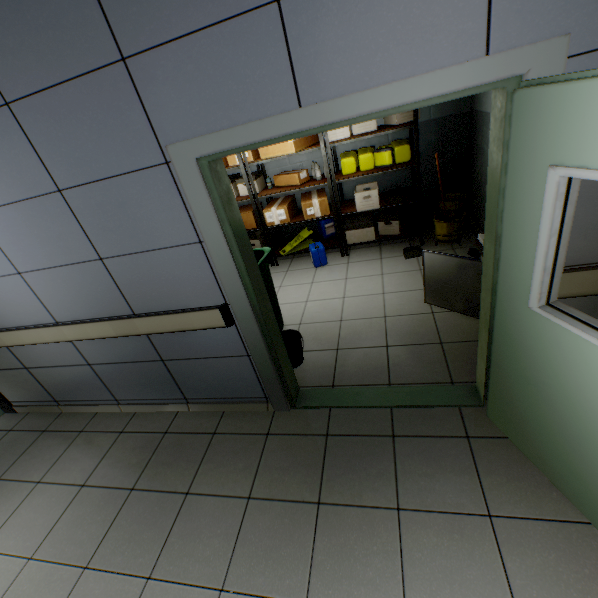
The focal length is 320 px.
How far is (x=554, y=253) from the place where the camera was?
1395 mm

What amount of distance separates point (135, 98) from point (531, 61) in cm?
184

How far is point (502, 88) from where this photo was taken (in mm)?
1414

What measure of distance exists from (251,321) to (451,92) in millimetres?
1738

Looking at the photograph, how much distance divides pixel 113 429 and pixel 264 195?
3.60 meters

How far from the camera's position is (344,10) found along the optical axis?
1.33 m

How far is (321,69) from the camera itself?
1.46 metres

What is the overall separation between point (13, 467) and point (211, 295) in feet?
8.87

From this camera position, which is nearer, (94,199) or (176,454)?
(94,199)

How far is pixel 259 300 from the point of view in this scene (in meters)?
2.27

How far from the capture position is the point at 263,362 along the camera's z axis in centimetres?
253

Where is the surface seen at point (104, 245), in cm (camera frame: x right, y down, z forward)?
(-135, -37, 222)

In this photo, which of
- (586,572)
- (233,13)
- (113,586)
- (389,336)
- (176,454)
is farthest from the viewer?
(389,336)

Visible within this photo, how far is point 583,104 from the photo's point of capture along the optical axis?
107 centimetres

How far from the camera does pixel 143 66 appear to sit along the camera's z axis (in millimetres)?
1580

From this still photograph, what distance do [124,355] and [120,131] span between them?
186cm

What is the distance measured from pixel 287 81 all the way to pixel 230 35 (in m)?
0.31

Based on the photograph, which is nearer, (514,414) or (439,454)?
(514,414)

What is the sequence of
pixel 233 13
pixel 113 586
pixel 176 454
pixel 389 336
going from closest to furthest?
1. pixel 233 13
2. pixel 113 586
3. pixel 176 454
4. pixel 389 336

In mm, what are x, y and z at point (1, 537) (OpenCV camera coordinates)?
(-2254, 1808, 2435)

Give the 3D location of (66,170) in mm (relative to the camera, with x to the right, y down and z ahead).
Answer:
(-1424, -786, 1962)

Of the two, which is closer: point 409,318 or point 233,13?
point 233,13

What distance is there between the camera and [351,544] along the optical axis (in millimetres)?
1865
